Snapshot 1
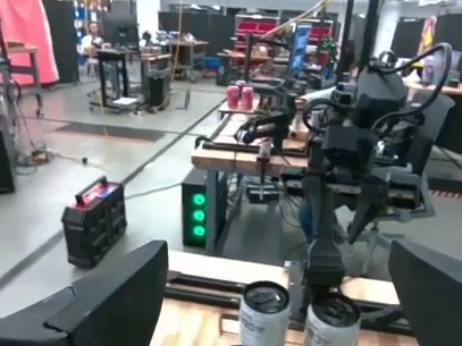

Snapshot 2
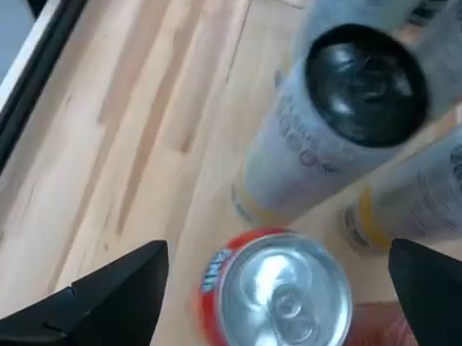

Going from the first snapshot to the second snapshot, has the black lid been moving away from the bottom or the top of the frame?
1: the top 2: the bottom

2

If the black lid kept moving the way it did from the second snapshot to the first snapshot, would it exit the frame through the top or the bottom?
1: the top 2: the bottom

2

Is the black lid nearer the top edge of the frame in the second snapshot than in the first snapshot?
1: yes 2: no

1

